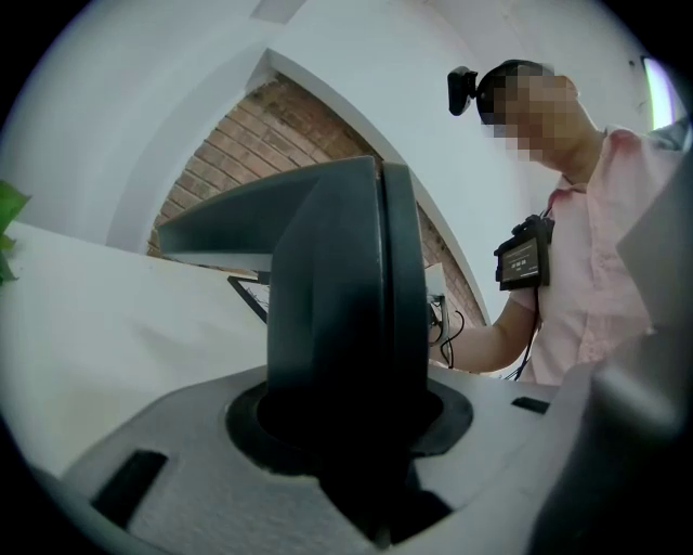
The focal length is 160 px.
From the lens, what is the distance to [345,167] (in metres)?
0.069

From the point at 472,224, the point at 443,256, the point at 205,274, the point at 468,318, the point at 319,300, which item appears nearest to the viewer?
the point at 319,300

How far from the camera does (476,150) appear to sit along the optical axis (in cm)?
66.7

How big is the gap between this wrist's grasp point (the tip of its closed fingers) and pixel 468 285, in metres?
1.529

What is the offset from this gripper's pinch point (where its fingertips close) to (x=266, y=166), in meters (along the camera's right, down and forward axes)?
(-0.291, -0.446, 0.377)

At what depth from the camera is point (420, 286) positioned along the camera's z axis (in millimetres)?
61

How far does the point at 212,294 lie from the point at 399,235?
0.370 m

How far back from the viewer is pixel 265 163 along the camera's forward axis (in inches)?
18.98

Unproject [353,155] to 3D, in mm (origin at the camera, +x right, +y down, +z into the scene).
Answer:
(31, -502, 590)

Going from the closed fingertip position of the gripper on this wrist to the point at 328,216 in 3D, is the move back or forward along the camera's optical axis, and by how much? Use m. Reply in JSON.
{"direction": "back", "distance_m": 0.044}

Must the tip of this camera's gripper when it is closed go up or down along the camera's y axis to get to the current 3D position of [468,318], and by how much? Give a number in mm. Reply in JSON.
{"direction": "down", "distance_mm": 380}

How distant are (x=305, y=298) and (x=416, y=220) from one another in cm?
5.7

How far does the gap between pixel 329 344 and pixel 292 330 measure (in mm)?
16

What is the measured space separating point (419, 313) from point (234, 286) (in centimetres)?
42.7

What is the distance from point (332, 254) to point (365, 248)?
13 millimetres

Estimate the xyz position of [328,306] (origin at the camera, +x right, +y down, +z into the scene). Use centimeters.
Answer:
(-0.7, 1.1, 6.0)

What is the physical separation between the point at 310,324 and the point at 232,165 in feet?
2.217

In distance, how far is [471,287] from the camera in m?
1.151

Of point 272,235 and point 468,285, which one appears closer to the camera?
point 272,235

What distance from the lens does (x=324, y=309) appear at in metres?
0.060

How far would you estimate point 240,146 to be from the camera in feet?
1.404

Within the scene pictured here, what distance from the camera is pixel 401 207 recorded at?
0.220 ft

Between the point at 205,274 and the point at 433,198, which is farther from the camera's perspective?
the point at 433,198

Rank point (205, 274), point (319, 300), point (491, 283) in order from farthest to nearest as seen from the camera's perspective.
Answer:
point (491, 283) → point (205, 274) → point (319, 300)

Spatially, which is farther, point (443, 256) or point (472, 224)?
point (443, 256)

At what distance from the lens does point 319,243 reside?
6.5cm

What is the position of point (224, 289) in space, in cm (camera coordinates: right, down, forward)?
(-27.8, 3.3, 32.4)
